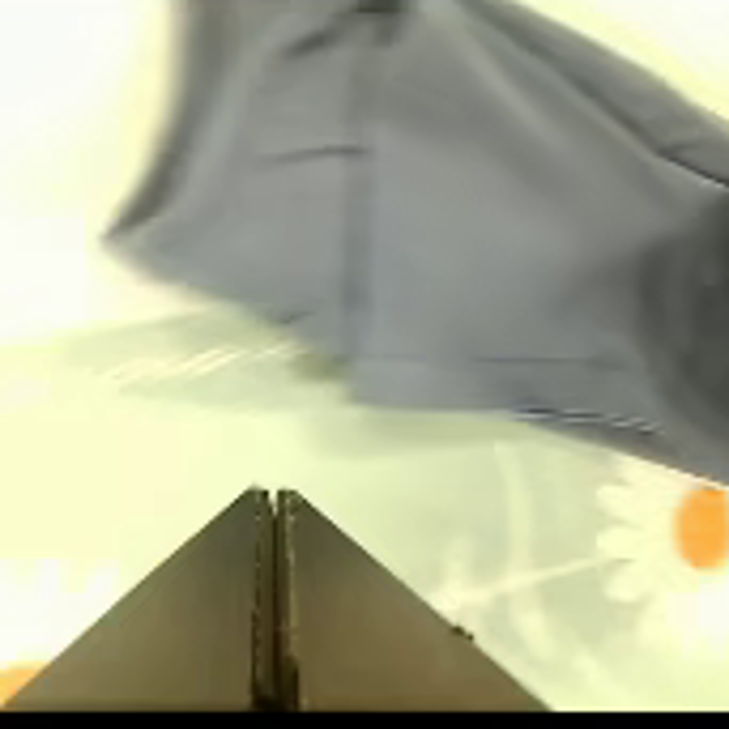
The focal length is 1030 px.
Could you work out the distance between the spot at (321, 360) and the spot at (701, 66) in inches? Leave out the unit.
9.7

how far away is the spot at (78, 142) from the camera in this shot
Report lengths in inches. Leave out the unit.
14.4

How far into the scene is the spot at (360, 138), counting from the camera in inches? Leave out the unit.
16.5

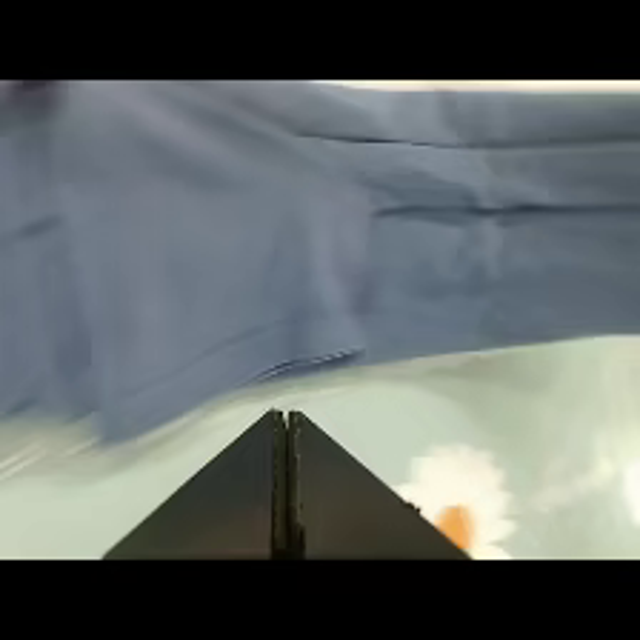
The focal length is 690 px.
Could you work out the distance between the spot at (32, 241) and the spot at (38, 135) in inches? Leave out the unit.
1.9

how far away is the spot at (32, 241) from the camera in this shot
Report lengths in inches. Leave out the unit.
12.0

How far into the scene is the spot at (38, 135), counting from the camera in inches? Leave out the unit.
12.2

